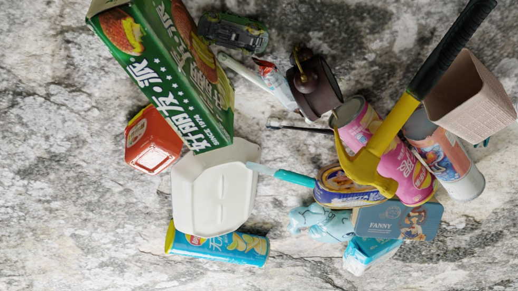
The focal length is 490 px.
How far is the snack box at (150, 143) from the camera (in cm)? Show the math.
Edges: (129, 121), (167, 167)
Physical span across the line of sight ≈ 9.3 cm
Span in the image = √((167 − 129)² + (167 − 121)²) = 60 px
Depth = focal length × physical span / span in the image = 490 × 9.3 / 60 = 76.0 cm
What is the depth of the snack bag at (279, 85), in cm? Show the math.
Edges: (256, 58), (299, 113)
Physical span across the line of sight ≈ 9.9 cm
Span in the image = √((299 − 256)² + (113 − 58)²) = 70 px
Depth = focal length × physical span / span in the image = 490 × 9.9 / 70 = 69.3 cm
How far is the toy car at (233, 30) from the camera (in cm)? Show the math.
Edges: (198, 21), (267, 42)
Physical span across the line of sight ≈ 9.4 cm
Span in the image = √((267 − 198)² + (42 − 21)²) = 72 px
Depth = focal length × physical span / span in the image = 490 × 9.4 / 72 = 64.0 cm
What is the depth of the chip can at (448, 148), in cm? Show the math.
Edges: (411, 114), (479, 195)
Physical span across the line of sight ≈ 18.0 cm
Span in the image = √((479 − 411)² + (195 − 114)²) = 106 px
Depth = focal length × physical span / span in the image = 490 × 18.0 / 106 = 83.2 cm
